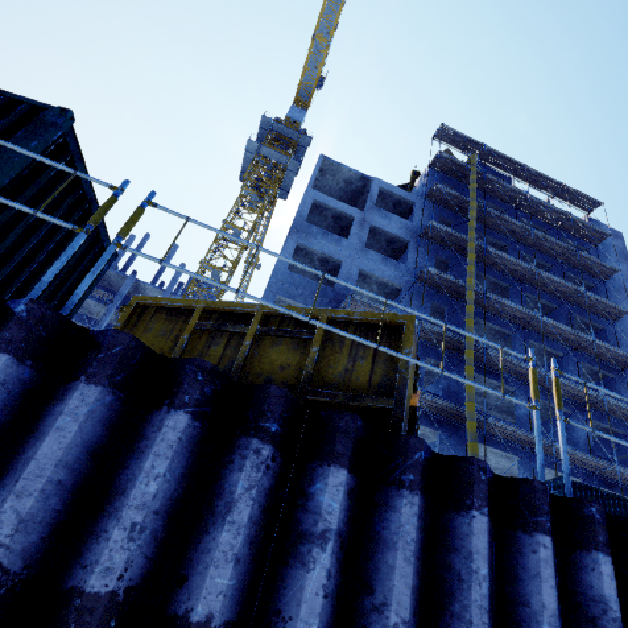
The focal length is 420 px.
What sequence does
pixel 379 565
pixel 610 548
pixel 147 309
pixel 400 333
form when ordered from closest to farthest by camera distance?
pixel 379 565
pixel 610 548
pixel 400 333
pixel 147 309

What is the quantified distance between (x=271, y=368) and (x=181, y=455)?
218 cm

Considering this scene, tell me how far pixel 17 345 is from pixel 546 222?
38.3 metres

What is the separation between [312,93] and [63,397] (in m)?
53.6

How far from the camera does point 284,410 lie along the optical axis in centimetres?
270

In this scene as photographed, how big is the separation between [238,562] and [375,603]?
31.7 inches

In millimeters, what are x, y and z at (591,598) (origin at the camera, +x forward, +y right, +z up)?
(2735, 1828, -1861)

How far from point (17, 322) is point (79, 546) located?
1.25m

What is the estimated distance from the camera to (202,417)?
2.58 metres

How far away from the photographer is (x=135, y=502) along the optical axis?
2.22 meters

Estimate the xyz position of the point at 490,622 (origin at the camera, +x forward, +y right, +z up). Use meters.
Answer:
(2.47, 1.04, -1.80)

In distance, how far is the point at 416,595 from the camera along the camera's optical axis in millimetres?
2445

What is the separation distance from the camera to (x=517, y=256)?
3045 centimetres

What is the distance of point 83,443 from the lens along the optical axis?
2323 millimetres

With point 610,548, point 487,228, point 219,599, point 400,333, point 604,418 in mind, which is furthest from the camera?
point 487,228

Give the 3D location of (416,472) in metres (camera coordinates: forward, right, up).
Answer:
(2.74, 0.67, -1.02)

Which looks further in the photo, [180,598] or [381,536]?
[381,536]

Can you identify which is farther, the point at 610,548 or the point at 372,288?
the point at 372,288

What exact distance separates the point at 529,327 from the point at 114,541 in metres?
28.6

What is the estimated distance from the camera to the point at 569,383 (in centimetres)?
2337

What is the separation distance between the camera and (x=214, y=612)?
2.09 m

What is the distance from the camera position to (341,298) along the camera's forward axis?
77.0ft

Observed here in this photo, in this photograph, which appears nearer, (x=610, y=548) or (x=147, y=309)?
(x=610, y=548)
